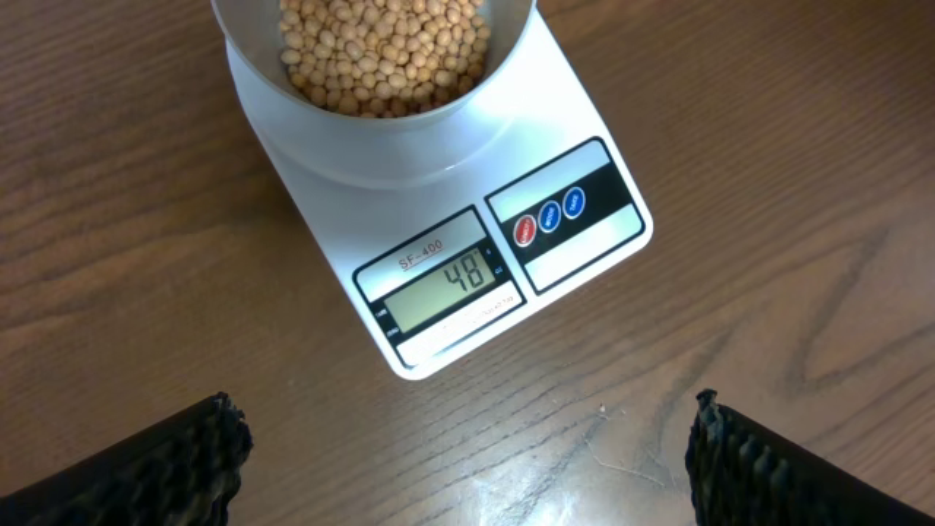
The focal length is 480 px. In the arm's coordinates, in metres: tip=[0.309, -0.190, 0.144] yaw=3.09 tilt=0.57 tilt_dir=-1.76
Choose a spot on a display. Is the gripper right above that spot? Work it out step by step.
Display: at (462, 276)
Spot straight below the gripper: (442, 364)
Offset right in the picture ≈ 0.009 m
Offset up in the picture ≈ 0.043 m
Picture right, in the arm's axes = (cos(yaw), sin(yaw)) = (cos(3.09), sin(3.09)) = (-0.999, 0.052)
Picture up, in the arm's axes = (-sin(yaw), cos(yaw)) = (-0.052, -0.999)
Move = offset right · picture right + offset up · picture up = 0.009 · (-0.999, 0.052) + 0.043 · (-0.052, -0.999) = (-0.011, -0.042) m
Target = tip + move = (0.309, -0.190) + (-0.011, -0.042) = (0.298, -0.232) m
Distance to move = √((-0.011)² + (-0.042)²) = 0.043 m
Lined up (within 0.02 m)? 0.043 ≥ 0.02, so no
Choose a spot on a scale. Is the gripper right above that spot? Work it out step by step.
Scale: at (501, 214)
Spot straight below the gripper: (442, 364)
Offset right in the picture ≈ 0.027 m
Offset up in the picture ≈ 0.074 m
Picture right, in the arm's axes = (cos(yaw), sin(yaw)) = (cos(3.09), sin(3.09)) = (-0.999, 0.052)
Picture up, in the arm's axes = (-sin(yaw), cos(yaw)) = (-0.052, -0.999)
Move = offset right · picture right + offset up · picture up = 0.027 · (-0.999, 0.052) + 0.074 · (-0.052, -0.999) = (-0.031, -0.073) m
Target = tip + move = (0.309, -0.190) + (-0.031, -0.073) = (0.278, -0.263) m
Distance to move = √((-0.031)² + (-0.073)²) = 0.079 m
Lined up (within 0.02 m)? 0.079 ≥ 0.02, so no
